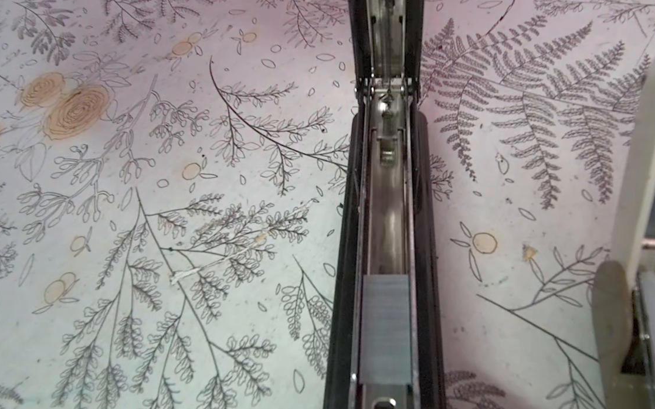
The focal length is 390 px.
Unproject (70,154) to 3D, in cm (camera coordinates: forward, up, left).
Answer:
(22.5, 2.4, 12.9)

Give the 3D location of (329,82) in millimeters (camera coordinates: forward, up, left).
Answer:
(201, 57, -2)

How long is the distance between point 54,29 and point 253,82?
178 millimetres

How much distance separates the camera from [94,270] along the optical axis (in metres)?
0.180

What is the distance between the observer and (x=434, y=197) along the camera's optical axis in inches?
5.89

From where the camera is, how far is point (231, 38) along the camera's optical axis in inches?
9.58

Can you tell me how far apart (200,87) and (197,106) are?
14mm

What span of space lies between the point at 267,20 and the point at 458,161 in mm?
151

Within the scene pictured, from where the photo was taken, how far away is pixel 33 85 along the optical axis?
0.887ft

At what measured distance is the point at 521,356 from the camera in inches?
4.46

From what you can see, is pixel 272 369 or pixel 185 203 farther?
pixel 185 203

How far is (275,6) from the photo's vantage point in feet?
0.817

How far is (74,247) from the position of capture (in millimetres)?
190

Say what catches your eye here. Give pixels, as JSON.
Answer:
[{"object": "black stapler", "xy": [384, 209]}]

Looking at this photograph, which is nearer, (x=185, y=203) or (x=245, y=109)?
(x=185, y=203)

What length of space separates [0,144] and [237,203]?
15.9 cm

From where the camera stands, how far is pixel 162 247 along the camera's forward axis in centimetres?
17.6

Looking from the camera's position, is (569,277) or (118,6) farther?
(118,6)
